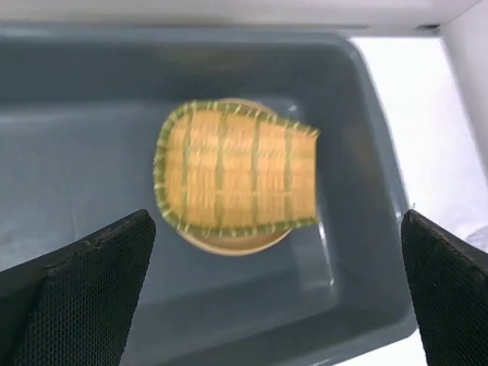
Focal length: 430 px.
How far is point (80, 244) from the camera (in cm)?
10.5
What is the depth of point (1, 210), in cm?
45.7
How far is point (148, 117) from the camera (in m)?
0.549
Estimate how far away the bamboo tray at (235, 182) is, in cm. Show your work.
True size ≈ 20.8 cm
Edges: (154, 177), (316, 177)
Apparent size = 316 − 154 = 162 px
Depth = focal length × true size ÷ apparent size = 430 × 20.8 ÷ 162 = 55.2 cm
